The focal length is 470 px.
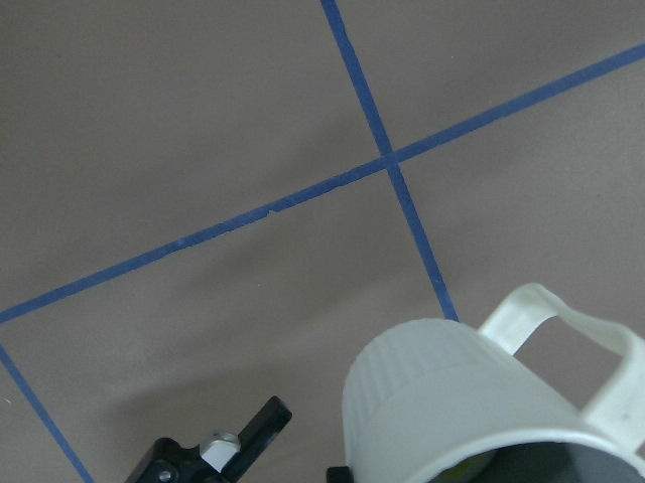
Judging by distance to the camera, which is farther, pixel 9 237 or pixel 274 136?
pixel 9 237

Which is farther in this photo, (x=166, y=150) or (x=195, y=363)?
(x=195, y=363)

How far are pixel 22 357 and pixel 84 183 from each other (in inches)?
7.24

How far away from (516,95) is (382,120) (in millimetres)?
99

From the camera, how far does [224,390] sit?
432mm

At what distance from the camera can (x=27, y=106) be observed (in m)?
0.37

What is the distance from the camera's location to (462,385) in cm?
15.6

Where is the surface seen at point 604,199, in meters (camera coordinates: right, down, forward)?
(0.218, -0.035, 0.363)

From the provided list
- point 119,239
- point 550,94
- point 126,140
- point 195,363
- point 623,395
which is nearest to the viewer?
point 623,395

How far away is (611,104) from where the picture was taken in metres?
0.34

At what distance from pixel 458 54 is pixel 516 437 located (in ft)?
0.93

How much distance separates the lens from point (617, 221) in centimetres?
36.7

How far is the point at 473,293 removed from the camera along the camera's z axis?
1.283 feet

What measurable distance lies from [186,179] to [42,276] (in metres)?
0.16

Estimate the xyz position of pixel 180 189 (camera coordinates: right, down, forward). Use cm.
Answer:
(-11.5, -4.4, 37.9)

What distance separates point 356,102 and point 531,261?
0.19 metres

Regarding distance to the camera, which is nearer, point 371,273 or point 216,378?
point 371,273

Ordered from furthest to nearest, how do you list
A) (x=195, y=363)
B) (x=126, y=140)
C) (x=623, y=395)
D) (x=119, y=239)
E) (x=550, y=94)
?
(x=195, y=363), (x=119, y=239), (x=126, y=140), (x=550, y=94), (x=623, y=395)

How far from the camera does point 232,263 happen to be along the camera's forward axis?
1.296ft

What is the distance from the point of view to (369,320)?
1.324 ft

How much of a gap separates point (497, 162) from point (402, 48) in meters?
0.11

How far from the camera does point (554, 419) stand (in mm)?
151

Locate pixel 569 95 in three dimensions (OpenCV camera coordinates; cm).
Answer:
(18.1, -10.9, 34.3)
